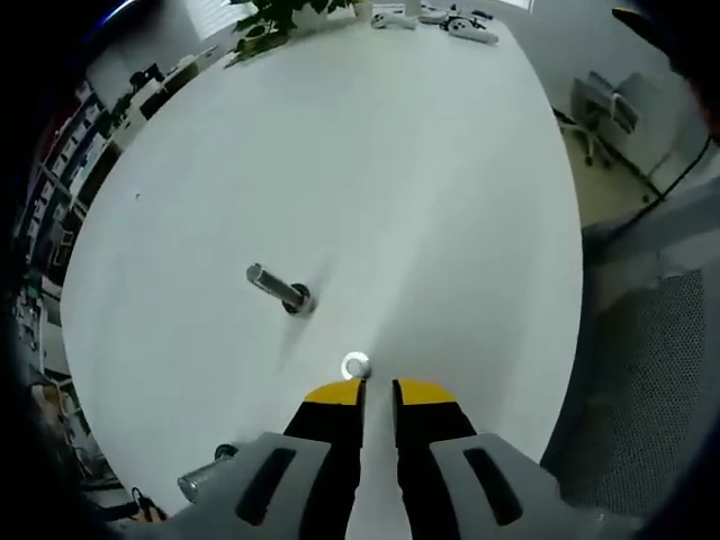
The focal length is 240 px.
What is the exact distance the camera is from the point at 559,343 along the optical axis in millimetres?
127

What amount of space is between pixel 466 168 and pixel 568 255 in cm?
11.6

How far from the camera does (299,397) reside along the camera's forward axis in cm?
13.2

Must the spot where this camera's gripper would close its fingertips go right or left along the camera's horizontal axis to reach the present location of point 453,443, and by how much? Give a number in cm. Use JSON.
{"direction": "right", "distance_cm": 2.7}

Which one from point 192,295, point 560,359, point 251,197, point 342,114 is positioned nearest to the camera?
point 560,359

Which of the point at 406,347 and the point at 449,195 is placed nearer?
the point at 406,347

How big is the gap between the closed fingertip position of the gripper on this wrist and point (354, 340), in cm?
2.3

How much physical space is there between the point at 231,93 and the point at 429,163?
435 mm

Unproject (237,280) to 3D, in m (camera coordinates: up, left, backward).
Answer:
(-0.005, 0.105, -0.162)

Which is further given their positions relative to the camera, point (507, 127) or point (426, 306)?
point (507, 127)

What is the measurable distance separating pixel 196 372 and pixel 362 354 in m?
0.140

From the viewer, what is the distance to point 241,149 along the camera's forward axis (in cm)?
21.8

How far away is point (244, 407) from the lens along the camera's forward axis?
0.130 metres

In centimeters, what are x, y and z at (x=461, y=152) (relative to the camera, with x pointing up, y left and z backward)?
(11.2, -8.0, -18.7)

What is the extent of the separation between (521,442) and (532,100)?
421 millimetres

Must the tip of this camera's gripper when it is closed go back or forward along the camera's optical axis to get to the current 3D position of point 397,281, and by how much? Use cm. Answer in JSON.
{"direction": "forward", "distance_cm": 2.8}

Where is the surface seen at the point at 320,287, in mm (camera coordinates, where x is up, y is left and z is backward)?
(-9, 36, -155)

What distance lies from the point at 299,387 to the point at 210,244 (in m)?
0.146

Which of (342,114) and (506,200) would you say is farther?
(342,114)

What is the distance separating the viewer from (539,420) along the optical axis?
111mm

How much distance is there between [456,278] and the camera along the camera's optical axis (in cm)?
15.0

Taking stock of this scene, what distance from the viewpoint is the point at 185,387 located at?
0.135 m

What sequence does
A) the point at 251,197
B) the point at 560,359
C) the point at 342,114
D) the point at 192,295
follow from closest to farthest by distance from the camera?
the point at 560,359 < the point at 192,295 < the point at 251,197 < the point at 342,114

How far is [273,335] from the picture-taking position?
14.6cm

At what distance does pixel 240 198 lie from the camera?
18.9cm

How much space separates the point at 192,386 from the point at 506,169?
0.331 meters

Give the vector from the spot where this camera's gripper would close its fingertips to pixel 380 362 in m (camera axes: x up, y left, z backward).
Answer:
(-0.003, -0.006, -0.012)
